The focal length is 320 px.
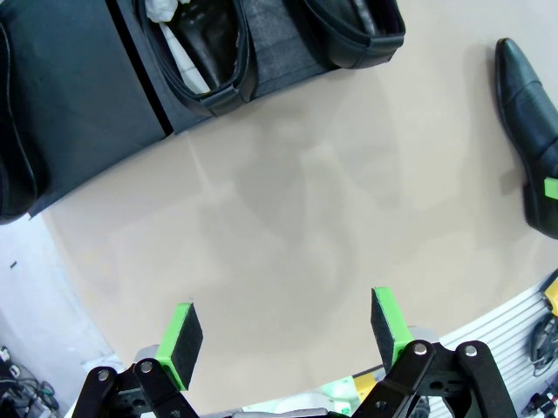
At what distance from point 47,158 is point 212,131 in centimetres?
19.3

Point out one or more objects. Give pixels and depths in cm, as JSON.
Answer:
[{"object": "stand", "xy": [79, 97], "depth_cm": 25.6}]

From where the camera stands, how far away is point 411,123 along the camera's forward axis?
341mm

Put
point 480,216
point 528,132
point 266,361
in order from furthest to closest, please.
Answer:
1. point 266,361
2. point 480,216
3. point 528,132

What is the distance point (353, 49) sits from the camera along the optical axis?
0.19 m

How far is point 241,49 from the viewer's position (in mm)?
189

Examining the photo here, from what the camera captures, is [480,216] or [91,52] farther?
[480,216]

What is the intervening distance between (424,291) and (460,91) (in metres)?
0.27

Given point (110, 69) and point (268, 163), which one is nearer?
point (110, 69)

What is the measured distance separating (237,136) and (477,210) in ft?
1.05

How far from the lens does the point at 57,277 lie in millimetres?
1385

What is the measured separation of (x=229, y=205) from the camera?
1.190ft

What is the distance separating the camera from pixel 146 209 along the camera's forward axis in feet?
1.19

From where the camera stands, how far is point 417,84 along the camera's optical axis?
33.1 cm

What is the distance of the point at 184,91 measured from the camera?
189mm

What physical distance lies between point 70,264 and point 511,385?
103.9 cm

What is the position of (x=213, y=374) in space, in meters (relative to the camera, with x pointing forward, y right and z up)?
(0.416, -0.099, -0.236)

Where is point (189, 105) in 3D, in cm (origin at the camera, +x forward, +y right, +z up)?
(20.3, -6.3, 7.5)
